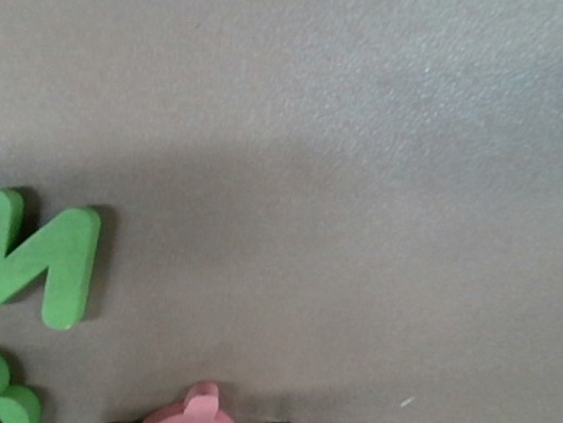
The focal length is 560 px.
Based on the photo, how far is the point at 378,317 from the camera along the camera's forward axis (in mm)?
148

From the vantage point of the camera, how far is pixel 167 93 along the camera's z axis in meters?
0.139

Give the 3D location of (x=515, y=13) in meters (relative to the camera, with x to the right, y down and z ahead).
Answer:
(0.056, -0.047, 0.143)

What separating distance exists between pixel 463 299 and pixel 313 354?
0.137ft

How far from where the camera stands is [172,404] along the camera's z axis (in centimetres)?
14.4

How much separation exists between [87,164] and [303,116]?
5.5 centimetres

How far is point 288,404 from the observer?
149 millimetres

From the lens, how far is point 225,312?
145 millimetres

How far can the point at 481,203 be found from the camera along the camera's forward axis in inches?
5.78

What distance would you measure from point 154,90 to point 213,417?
83mm

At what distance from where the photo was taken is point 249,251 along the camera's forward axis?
5.67 inches

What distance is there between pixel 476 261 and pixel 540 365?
0.112 ft

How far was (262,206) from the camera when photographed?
14.3cm

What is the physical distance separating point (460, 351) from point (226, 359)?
0.204 ft

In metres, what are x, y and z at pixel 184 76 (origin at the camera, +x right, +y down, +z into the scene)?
(-0.024, -0.033, 0.139)

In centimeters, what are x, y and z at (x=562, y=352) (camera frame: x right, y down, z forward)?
(7.4, 3.8, 15.2)

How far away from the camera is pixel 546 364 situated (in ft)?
0.499

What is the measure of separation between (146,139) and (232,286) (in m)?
0.043
